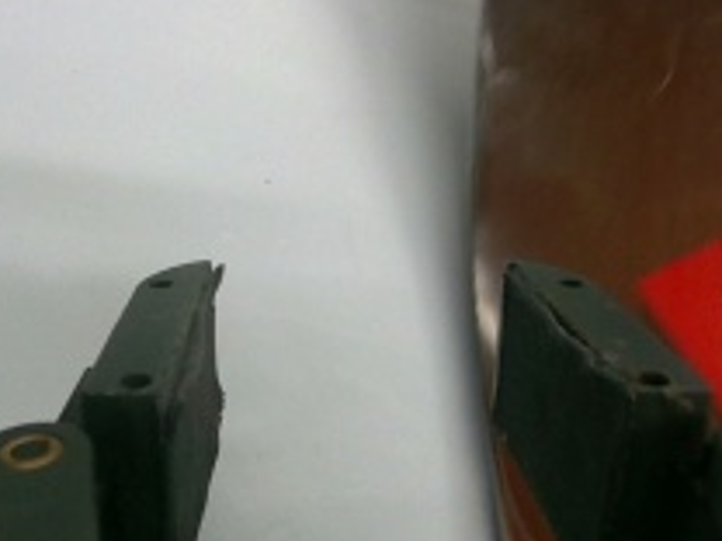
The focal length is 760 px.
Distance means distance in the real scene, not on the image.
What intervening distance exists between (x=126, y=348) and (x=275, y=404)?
0.063 meters

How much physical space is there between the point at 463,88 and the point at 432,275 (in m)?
0.078

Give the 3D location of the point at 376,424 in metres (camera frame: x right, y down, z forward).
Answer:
(0.003, 0.030, 0.148)

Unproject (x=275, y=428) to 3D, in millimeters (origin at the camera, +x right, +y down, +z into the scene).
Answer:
(-16, 29, 136)

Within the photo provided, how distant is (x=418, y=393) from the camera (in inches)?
6.22

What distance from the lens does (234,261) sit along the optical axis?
152 millimetres

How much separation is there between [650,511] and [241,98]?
13.6 centimetres

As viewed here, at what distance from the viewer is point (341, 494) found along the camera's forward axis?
136 millimetres

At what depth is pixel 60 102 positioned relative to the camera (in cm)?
15.1

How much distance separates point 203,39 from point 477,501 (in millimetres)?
125

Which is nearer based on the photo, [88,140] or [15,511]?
[15,511]

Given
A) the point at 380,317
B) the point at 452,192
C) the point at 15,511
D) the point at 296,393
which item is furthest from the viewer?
the point at 452,192

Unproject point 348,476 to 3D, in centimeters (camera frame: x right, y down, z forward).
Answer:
(-0.3, 3.8, 13.9)

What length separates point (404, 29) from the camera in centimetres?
23.4

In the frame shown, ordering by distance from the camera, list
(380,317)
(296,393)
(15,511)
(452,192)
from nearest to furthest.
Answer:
(15,511) → (296,393) → (380,317) → (452,192)

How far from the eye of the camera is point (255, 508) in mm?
126

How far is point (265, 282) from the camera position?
15.3 cm

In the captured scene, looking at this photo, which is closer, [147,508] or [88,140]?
[147,508]

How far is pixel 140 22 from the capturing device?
17.7cm

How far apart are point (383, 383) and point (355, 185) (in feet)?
0.171

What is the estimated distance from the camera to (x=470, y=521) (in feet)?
0.482

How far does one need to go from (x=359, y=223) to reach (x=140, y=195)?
52 mm
